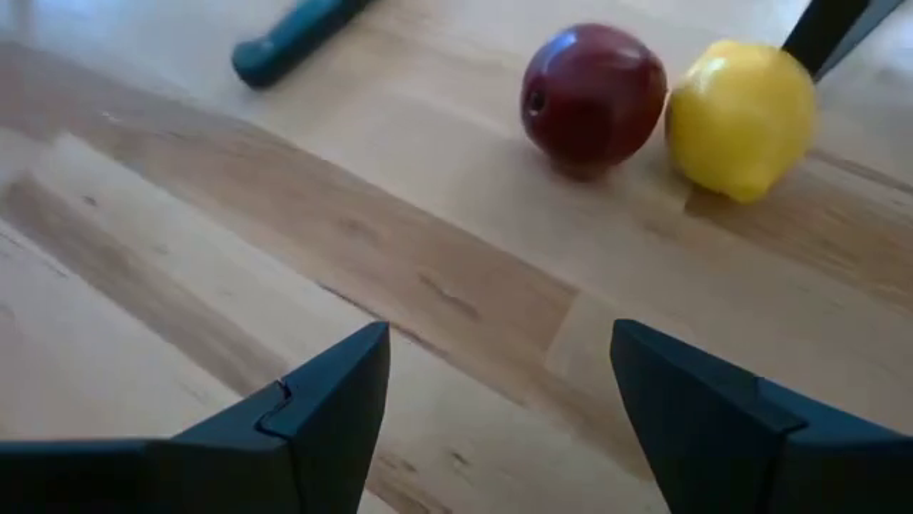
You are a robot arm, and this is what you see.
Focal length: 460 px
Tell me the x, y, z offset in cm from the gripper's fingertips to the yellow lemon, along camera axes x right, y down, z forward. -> (7.4, -6.5, 3.3)
